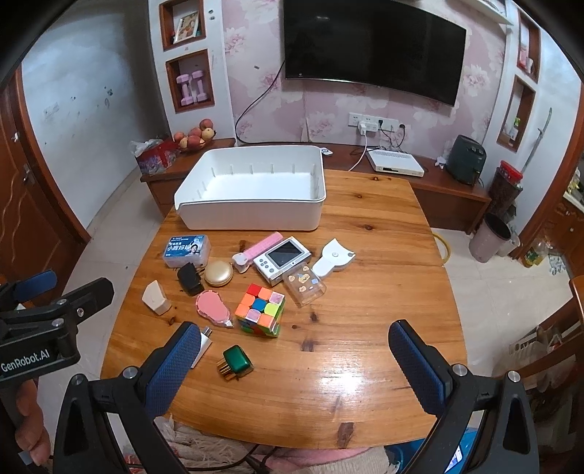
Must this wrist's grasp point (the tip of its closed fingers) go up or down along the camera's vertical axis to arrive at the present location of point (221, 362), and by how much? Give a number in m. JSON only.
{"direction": "down", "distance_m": 0.113}

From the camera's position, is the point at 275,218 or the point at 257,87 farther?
the point at 257,87

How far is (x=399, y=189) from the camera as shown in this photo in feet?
1.886

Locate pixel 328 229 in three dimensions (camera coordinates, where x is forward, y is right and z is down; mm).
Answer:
(472, 70, -59)

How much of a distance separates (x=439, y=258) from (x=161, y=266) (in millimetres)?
599

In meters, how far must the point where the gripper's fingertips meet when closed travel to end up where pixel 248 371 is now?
0.214

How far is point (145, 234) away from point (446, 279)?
5.802ft

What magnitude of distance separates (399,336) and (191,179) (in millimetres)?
536

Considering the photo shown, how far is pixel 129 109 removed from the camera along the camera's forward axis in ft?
5.094

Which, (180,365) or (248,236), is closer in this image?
(180,365)

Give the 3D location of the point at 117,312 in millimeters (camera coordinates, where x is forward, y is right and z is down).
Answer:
(1028, -1080, 332)

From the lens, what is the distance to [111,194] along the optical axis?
1.670m

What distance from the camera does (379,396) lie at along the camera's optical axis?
10.58 inches

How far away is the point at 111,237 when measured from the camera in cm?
142.2

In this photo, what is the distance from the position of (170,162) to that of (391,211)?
1.149 metres

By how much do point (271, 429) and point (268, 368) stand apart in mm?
95

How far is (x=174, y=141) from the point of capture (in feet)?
3.591

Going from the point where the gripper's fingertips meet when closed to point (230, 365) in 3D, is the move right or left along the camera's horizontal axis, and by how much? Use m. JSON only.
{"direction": "left", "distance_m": 0.088}

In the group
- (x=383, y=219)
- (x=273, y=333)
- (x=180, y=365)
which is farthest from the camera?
(x=383, y=219)

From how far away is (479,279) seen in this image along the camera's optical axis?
44.02 inches

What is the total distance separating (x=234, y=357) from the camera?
277mm

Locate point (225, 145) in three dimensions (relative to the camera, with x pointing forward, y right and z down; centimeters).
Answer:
(116.5, -41.2, -65.8)

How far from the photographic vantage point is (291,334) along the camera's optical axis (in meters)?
0.335

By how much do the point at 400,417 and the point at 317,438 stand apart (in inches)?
4.90

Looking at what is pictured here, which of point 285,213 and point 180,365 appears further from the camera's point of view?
point 285,213

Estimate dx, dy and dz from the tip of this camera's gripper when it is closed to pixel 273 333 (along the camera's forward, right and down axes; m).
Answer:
(0.182, -0.033, 0.073)

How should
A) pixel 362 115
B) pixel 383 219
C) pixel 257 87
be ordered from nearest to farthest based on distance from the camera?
1. pixel 383 219
2. pixel 257 87
3. pixel 362 115
